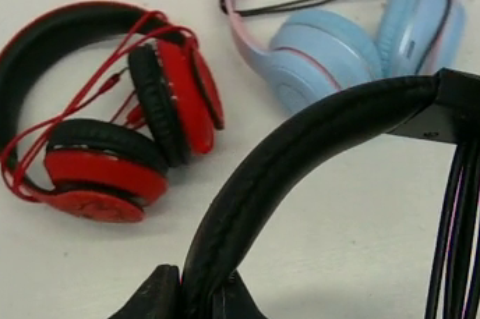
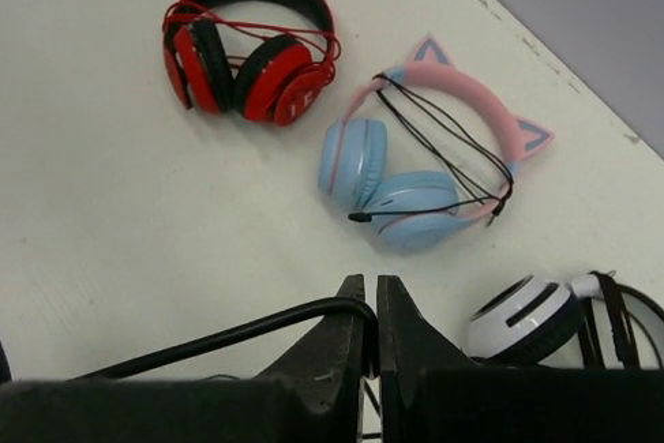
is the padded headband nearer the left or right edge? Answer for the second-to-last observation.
Left.
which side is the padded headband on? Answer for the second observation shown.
Right.
